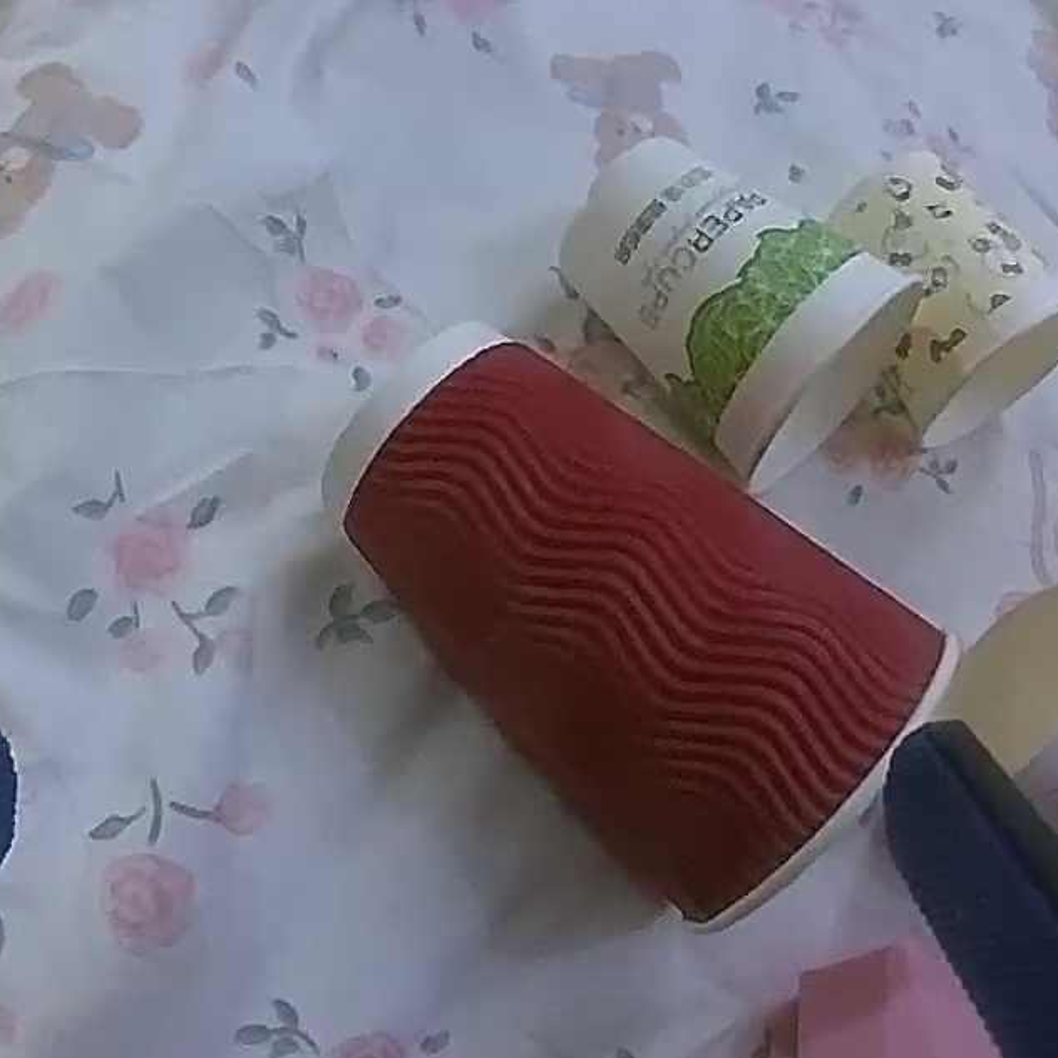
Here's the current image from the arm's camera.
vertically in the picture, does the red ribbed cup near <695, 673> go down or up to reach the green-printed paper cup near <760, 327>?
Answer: up
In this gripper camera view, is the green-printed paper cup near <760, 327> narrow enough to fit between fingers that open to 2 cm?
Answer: no
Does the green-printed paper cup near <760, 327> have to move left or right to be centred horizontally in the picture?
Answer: left
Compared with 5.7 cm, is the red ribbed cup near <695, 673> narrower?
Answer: no
